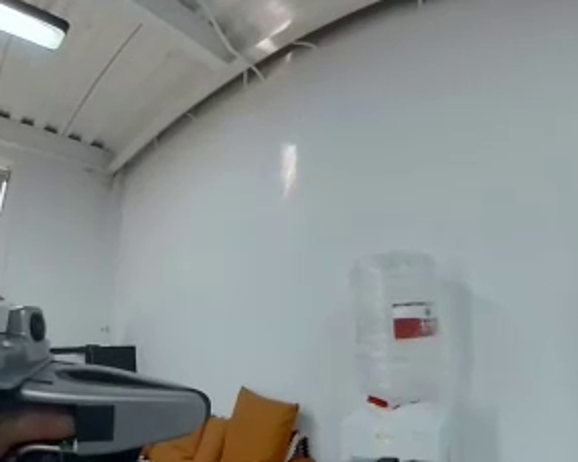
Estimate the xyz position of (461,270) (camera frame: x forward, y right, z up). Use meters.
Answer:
(0.927, 0.580, -0.117)

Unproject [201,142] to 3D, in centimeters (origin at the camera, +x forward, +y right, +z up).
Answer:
(229.3, -62.1, 62.2)

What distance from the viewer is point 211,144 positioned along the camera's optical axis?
218.7 centimetres

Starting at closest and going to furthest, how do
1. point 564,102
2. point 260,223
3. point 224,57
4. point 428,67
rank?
point 564,102 → point 428,67 → point 260,223 → point 224,57

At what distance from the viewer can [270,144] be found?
1.76 m

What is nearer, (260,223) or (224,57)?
(260,223)

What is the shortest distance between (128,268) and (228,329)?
4.990ft

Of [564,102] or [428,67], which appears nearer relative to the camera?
[564,102]

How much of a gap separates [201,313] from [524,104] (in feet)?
6.26

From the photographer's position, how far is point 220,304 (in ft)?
5.69

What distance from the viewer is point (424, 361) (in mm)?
736

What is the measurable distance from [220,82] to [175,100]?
1.620 feet

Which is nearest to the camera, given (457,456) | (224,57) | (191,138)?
(457,456)

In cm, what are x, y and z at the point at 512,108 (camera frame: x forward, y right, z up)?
(95.2, 78.2, 51.4)

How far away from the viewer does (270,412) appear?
1.22 m

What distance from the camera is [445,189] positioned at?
104.5 cm

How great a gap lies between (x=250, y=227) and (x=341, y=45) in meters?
1.10

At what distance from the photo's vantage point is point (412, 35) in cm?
135.7

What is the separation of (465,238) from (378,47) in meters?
1.10

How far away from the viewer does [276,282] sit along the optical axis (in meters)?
1.48

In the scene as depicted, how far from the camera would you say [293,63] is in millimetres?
1863

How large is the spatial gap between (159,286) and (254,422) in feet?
4.44

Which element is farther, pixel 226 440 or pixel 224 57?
pixel 224 57
